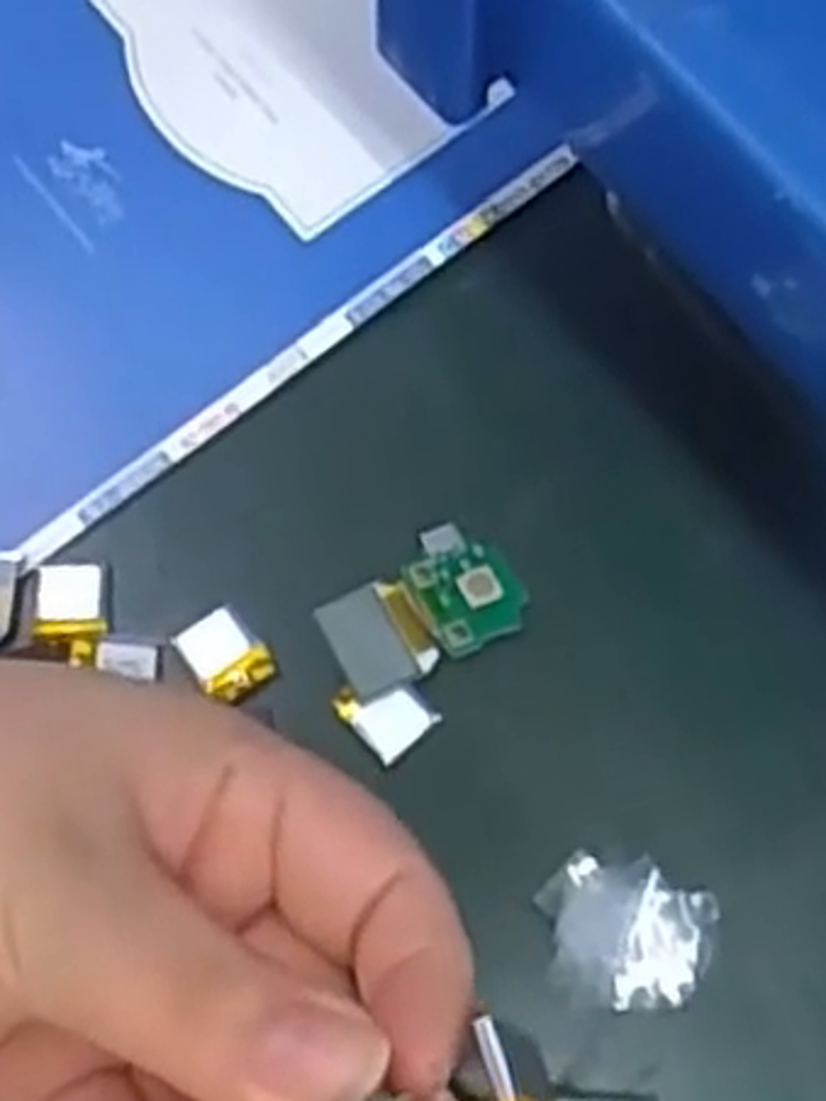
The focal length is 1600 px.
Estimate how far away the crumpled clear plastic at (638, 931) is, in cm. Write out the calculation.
Endpoints: (533, 900), (717, 900)
Real size ≈ 3.5 cm
Size in the image = 717 - 533 = 184 px
Depth = focal length * real size / size in the image = 1600 * 3.5 / 184 = 30.4 cm
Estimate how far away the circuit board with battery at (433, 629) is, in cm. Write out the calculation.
Endpoints: (334, 711), (501, 556)
Real size ≈ 4.4 cm
Size in the image = sqrt((501 - 334)^2 + (711 - 556)^2) = 228 px
Depth = focal length * real size / size in the image = 1600 * 4.4 / 228 = 30.9 cm
